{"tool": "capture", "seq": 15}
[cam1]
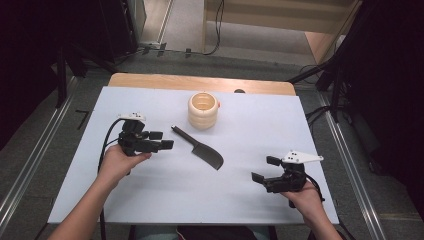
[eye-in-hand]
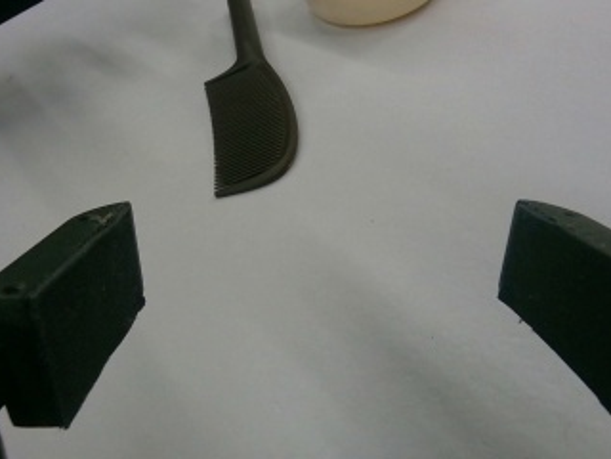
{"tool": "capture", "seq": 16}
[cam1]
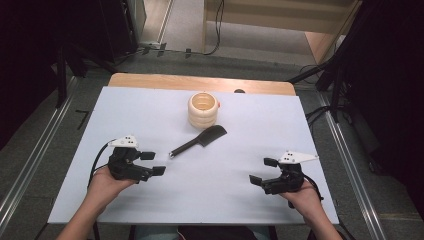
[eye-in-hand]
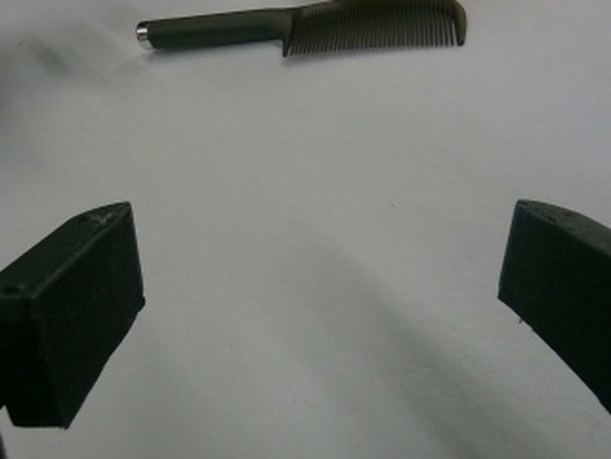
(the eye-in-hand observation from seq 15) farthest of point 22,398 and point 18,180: point 18,180
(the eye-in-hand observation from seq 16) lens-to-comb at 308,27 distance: 25.9cm
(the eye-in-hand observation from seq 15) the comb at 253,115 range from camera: 24.8cm
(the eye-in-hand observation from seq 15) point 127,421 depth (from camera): 15.9cm
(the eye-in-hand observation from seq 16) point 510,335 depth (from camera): 14.1cm
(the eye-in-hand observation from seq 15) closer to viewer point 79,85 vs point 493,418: point 493,418
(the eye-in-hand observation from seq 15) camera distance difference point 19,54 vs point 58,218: 16.5cm
